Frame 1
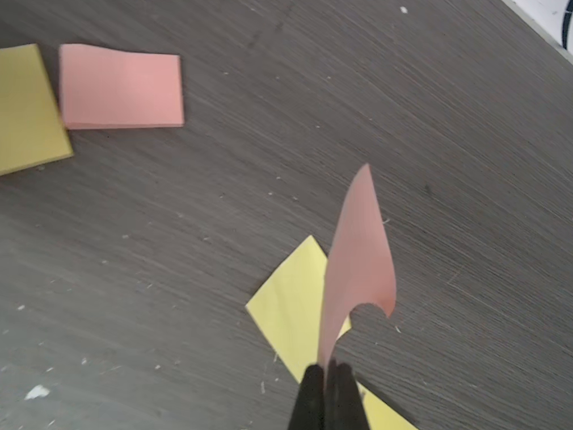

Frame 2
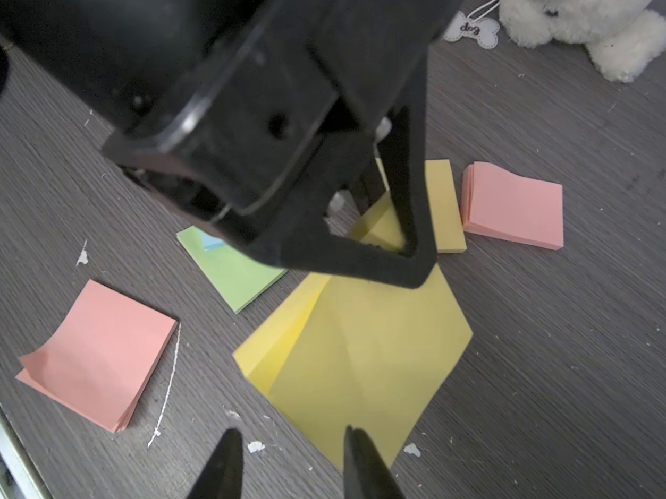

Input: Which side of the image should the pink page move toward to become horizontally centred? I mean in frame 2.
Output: right
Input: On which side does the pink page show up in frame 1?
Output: left
